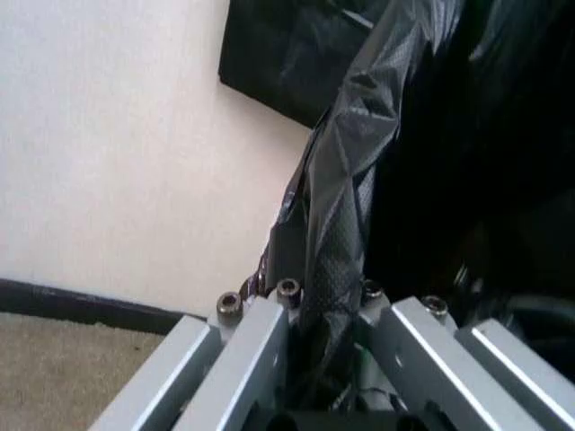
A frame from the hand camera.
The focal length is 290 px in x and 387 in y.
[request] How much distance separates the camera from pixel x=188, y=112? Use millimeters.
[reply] It's roughly 408 mm from the lens.
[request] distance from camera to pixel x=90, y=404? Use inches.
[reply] The camera is 18.1 in from pixel x=90, y=404.
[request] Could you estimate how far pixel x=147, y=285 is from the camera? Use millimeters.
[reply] About 527 mm.
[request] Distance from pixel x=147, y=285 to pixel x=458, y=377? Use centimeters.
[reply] Just about 55.0 cm.
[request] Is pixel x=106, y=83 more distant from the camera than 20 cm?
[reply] yes
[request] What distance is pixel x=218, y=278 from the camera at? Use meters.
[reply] Somewhere near 0.544 m.
